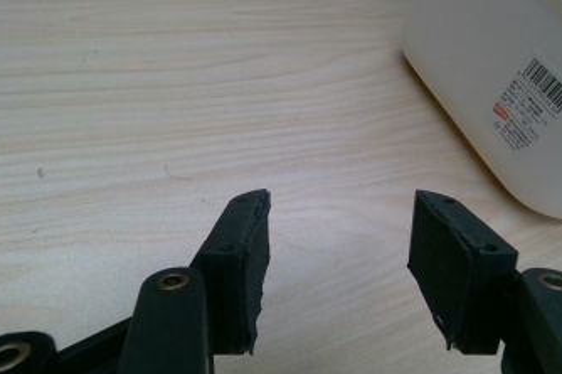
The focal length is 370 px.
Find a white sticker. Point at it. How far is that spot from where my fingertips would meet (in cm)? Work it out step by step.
Where the fingertips would meet: at (344, 223), depth ≈ 11.2 cm
White sticker: at (535, 98), depth ≈ 15.3 cm
Ahead = object depth − fingertip depth = 15.3 − 11.2 = 4.1 cm
Right of the fingertips ≈ 8.5 cm
Down from the fingertips ≈ -5.0 cm
Distance = √(ahead² + right² + down²) = √(4.1² + 8.5² + (-5.0)²) = 10.7 cm
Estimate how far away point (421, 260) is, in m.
0.098
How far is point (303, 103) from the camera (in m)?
0.207
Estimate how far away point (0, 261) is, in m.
0.132
